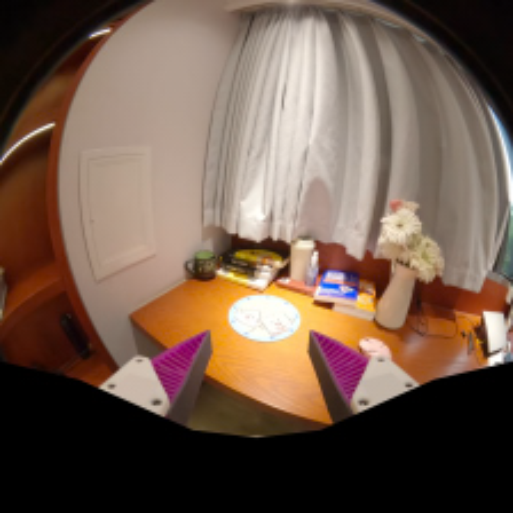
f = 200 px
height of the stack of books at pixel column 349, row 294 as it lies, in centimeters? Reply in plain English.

The stack of books at pixel column 349, row 294 rises 6.1 centimeters from the work surface.

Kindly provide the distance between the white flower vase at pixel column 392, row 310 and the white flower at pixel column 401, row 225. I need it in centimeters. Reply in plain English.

A string stretched from the white flower vase at pixel column 392, row 310 to the white flower at pixel column 401, row 225 would measure 26.6 centimeters.

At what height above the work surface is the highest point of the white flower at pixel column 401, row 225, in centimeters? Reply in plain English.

Measured up from the work surface, the highest point of the white flower at pixel column 401, row 225 is at 36.4 centimeters.

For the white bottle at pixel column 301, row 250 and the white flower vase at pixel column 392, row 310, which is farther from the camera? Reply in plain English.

Comparing the white bottle at pixel column 301, row 250 with the white flower vase at pixel column 392, row 310, the object at greater depth is the white bottle.

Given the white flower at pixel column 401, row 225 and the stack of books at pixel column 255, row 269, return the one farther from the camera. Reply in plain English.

Comparing how far the white flower at pixel column 401, row 225 and the stack of books at pixel column 255, row 269 are from the camera, the farther is the stack of books.

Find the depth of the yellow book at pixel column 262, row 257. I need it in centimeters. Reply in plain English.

The yellow book at pixel column 262, row 257 appears at a camera distance of 77.7 centimeters.

